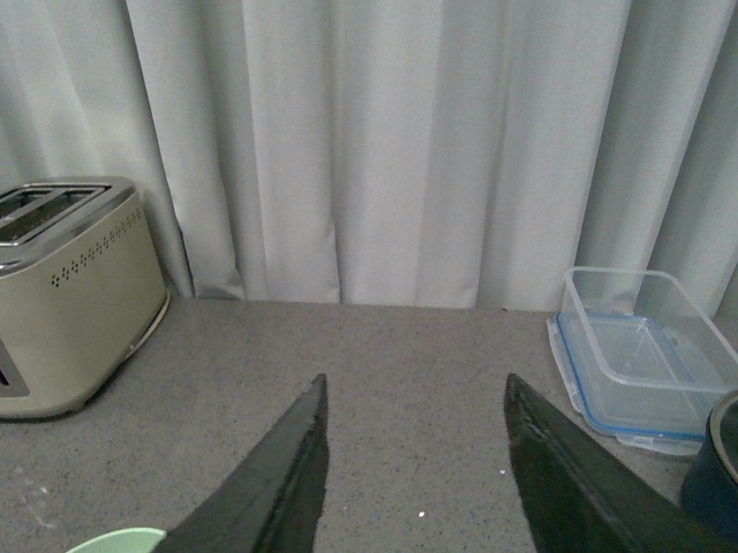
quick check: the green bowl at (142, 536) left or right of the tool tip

Left, I think.

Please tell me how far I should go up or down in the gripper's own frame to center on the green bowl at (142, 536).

Move the gripper 7.9 inches down.

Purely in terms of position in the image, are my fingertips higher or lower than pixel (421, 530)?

In the image, the fingertips appear higher than pixel (421, 530).

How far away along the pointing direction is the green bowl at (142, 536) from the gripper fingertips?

Estimated 3.3 inches.

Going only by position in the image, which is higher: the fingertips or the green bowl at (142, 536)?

The fingertips are higher in the image.

